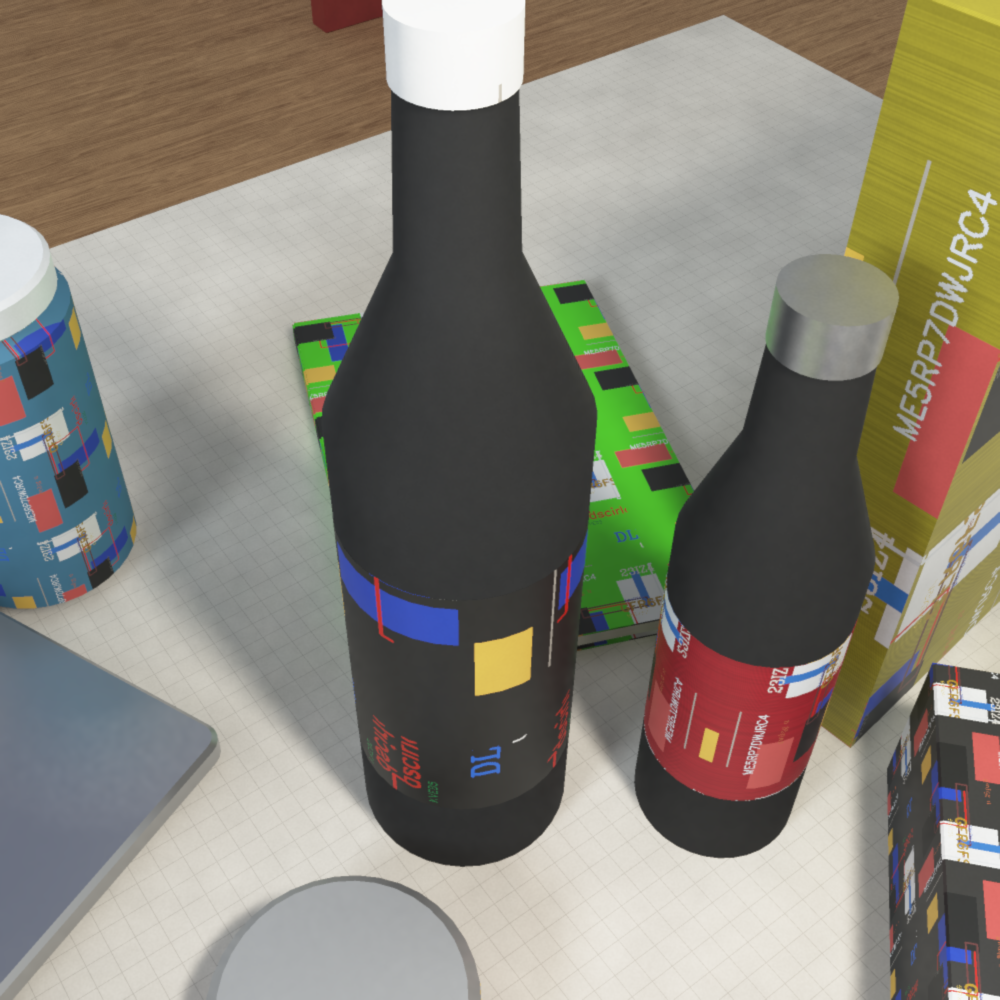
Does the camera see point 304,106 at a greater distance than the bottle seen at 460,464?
yep
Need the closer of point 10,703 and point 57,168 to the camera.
Looking at point 10,703 and point 57,168, the camera sits closer to point 10,703.
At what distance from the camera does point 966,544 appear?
The distance from the camera to point 966,544 is 44.1 centimeters.
